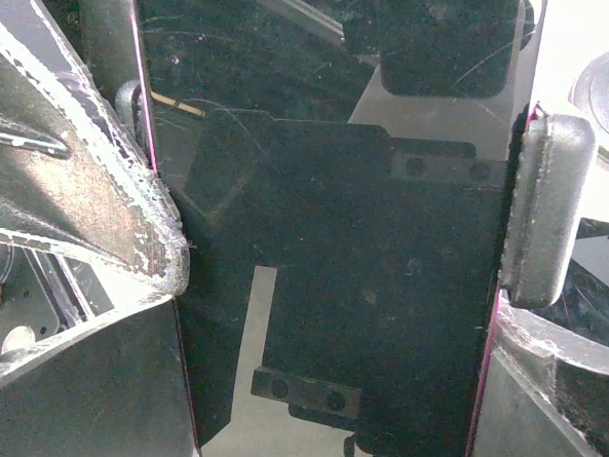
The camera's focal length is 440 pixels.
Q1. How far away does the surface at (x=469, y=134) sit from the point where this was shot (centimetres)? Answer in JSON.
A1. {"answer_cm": 7.0}

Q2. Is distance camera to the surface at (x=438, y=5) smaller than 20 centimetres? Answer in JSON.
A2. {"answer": true}

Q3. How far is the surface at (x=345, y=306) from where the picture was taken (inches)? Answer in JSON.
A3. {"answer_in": 3.4}

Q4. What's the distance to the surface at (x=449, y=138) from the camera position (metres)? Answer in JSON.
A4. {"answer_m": 0.071}

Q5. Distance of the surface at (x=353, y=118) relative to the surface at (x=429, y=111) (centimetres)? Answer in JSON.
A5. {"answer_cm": 1.3}

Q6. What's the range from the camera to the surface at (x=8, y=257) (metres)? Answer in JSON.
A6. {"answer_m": 0.385}

